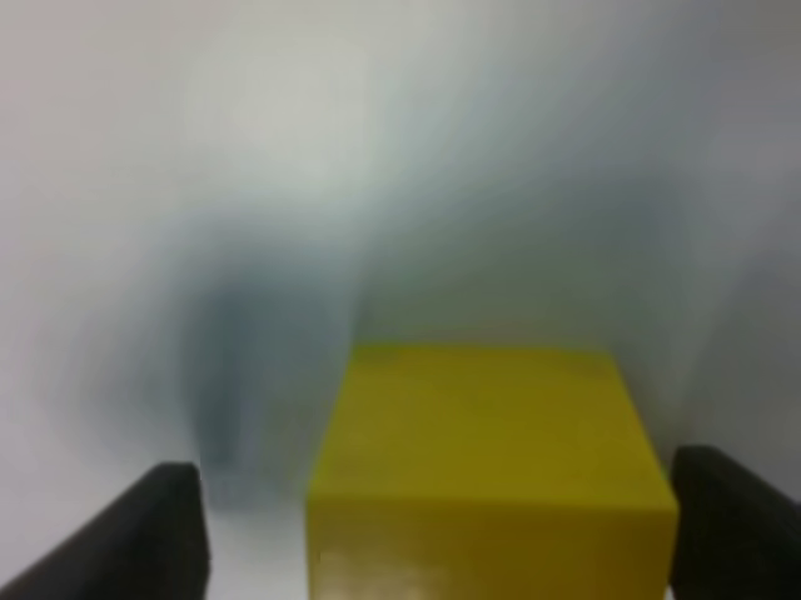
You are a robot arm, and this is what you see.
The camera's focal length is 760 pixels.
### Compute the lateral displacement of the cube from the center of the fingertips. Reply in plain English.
In the left-right direction, the cube is displaced from the claw by 7mm right.

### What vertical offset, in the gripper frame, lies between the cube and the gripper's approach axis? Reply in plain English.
From the hand camera's perspective, the cube is offset from the gripper centerline by 17mm up.

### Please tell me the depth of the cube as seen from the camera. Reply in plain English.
The distance between the lens and the cube is 96mm.

